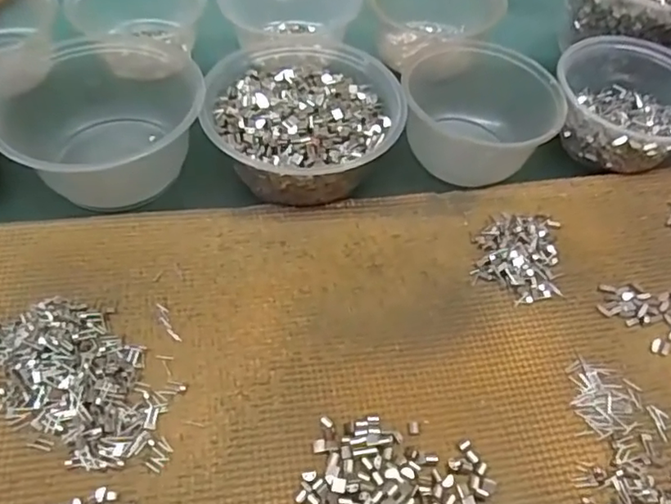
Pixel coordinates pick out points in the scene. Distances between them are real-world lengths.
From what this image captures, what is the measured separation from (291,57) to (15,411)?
1.095 feet

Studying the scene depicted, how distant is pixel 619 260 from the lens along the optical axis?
0.388 m

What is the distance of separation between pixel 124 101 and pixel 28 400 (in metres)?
0.233

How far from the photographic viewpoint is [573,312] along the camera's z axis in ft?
1.197

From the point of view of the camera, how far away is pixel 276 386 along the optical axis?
0.326 metres

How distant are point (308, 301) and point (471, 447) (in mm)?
124

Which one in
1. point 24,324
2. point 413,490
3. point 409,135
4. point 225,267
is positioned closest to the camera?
point 413,490

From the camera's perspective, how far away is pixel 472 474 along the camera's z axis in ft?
0.989

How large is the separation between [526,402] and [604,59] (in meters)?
0.314

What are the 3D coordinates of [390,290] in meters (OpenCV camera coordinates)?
(0.035, 0.024, 0.371)

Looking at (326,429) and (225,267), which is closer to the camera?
(326,429)

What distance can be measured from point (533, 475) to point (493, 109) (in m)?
0.271

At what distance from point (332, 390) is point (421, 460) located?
2.35 inches

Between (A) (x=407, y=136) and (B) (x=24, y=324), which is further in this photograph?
(A) (x=407, y=136)

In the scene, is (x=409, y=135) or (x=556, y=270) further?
(x=409, y=135)

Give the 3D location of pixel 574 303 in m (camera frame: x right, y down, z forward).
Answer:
(0.149, 0.032, 0.369)

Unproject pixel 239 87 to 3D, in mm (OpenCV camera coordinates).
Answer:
(-66, -113, 407)

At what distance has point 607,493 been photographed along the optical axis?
0.298 m

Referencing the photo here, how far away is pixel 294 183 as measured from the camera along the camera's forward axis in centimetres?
37.5

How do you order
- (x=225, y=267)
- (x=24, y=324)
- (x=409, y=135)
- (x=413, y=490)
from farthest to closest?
(x=409, y=135) → (x=225, y=267) → (x=24, y=324) → (x=413, y=490)

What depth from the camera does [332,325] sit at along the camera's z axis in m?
0.351

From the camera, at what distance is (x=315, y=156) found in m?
0.371

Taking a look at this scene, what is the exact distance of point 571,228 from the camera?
0.402m
